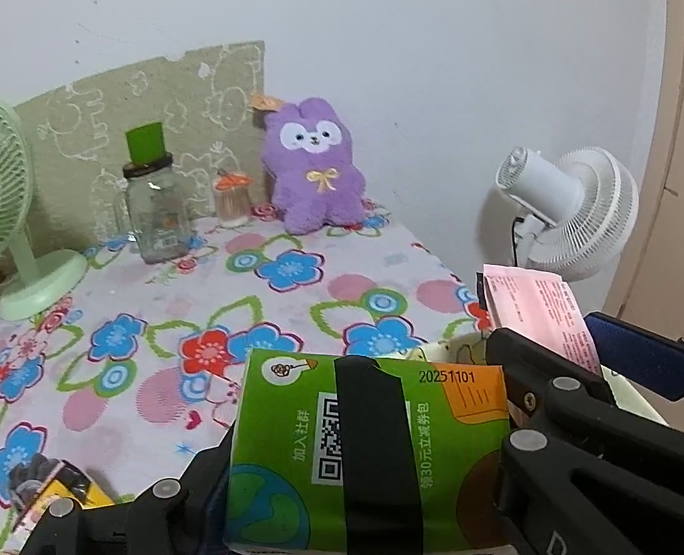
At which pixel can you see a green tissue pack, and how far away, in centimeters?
(300, 452), 8.3 centimeters

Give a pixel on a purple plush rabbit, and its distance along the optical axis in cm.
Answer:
[313,168], 53.3 cm

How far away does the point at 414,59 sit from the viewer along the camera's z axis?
2.003ft

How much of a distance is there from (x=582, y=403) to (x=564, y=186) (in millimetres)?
687

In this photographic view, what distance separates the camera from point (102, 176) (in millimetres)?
544

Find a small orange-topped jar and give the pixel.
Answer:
(232, 197)

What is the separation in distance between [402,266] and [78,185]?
0.545m

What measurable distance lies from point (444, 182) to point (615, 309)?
2.759 ft

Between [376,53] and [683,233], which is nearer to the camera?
[376,53]

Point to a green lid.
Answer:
(145, 144)

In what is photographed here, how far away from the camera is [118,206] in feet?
1.899

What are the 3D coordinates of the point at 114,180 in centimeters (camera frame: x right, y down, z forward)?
(-38.2, -16.9, 55.6)

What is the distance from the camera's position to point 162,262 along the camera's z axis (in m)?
0.507

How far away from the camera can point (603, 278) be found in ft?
3.535

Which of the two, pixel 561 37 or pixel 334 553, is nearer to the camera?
pixel 334 553

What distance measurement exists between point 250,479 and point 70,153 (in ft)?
2.152

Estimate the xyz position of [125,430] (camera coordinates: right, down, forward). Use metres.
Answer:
(-0.184, 0.122, 0.270)

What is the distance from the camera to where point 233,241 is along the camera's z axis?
0.544 meters

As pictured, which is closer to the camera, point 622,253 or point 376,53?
point 376,53

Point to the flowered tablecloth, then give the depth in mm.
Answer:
[130, 338], 370 mm

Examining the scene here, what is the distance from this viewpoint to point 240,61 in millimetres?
533

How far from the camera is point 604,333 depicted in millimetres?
120
